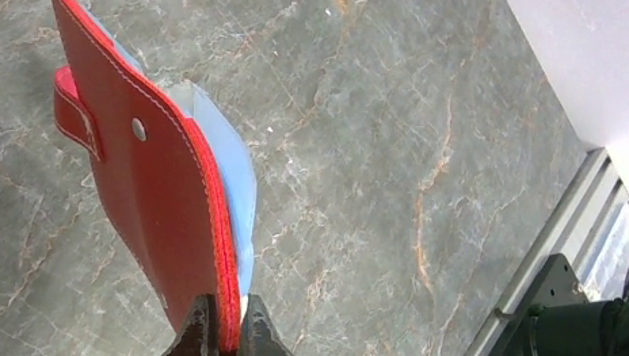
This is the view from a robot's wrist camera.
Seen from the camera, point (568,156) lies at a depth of 65.2 cm.
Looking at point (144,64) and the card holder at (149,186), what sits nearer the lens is the card holder at (149,186).
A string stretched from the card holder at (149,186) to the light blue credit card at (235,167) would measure 3.5 cm.
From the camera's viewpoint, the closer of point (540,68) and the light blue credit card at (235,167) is the light blue credit card at (235,167).
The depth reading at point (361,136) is 43.2 cm.
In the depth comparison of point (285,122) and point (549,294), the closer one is point (285,122).
